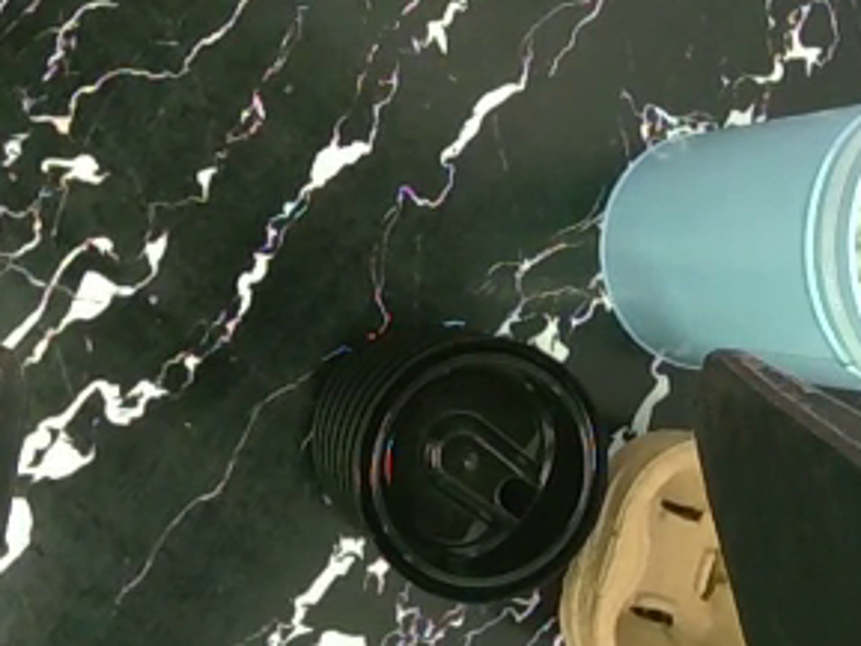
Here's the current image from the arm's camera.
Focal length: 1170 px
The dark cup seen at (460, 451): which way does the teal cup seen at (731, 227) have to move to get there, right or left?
Left.
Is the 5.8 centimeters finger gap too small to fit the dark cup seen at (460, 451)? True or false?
True.
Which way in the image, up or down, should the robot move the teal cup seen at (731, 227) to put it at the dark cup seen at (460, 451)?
Down.
